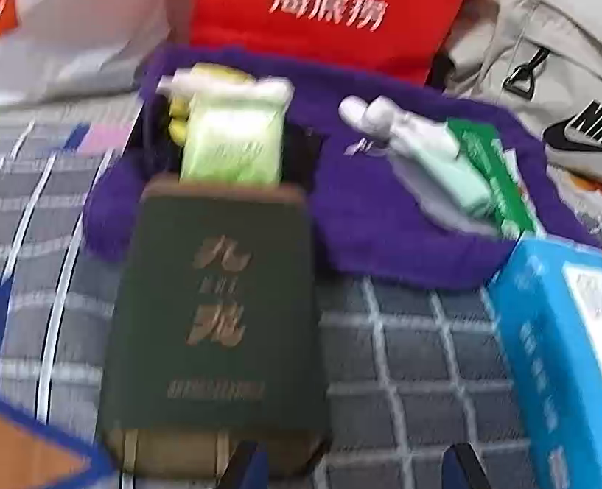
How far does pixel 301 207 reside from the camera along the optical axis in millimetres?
206

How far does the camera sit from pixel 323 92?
15.09 inches

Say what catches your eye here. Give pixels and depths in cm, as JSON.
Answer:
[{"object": "purple towel", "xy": [392, 241], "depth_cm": 24.4}, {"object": "white spray bottle", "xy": [414, 138], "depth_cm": 33.2}, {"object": "grey Nike bag", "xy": [576, 101], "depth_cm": 39.5}, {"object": "dark green tissue box", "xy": [215, 336], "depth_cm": 14.9}, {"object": "green packet", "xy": [233, 141], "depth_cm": 24.7}]

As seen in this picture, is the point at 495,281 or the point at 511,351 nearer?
the point at 511,351

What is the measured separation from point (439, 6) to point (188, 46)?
21.6cm

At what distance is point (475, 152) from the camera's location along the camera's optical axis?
0.327 meters

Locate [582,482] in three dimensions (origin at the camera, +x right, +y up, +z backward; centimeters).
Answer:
(13.2, -10.7, -16.1)

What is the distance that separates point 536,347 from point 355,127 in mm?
227

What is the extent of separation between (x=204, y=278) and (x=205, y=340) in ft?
0.088

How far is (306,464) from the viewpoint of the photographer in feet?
0.533

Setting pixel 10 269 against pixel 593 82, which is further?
pixel 593 82

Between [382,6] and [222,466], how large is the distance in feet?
1.203

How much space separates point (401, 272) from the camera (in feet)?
0.818

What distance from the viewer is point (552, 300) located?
21.4 centimetres

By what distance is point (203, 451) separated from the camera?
139 mm

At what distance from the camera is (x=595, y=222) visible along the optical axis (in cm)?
39.8

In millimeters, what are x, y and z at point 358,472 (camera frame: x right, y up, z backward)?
(25, -102, -184)

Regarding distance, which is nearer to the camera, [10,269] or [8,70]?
[10,269]
